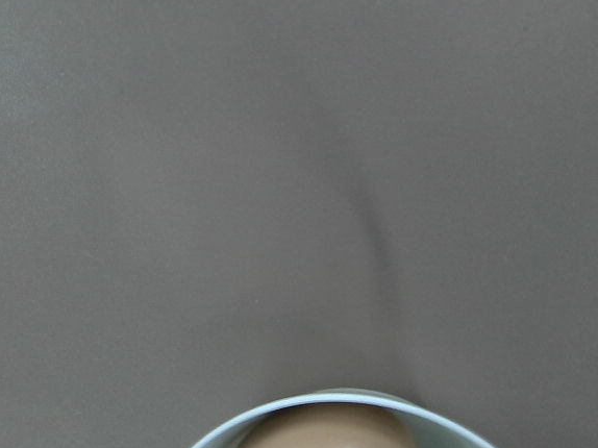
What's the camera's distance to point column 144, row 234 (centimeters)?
17.9

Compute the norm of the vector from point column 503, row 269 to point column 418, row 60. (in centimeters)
7.7

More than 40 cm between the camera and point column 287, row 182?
nope

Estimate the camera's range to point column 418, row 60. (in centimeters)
16.7

